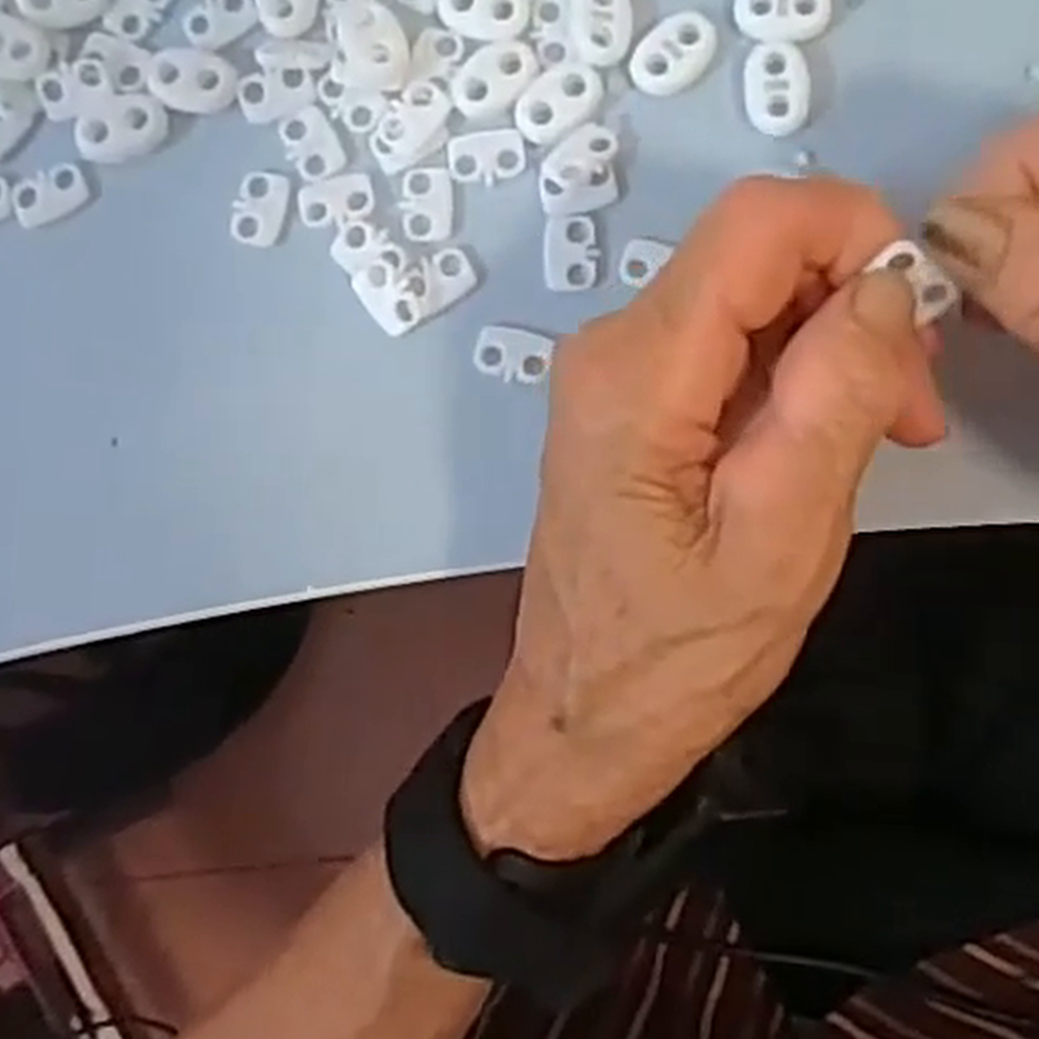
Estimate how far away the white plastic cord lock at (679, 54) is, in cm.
29.2
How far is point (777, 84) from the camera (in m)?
0.29
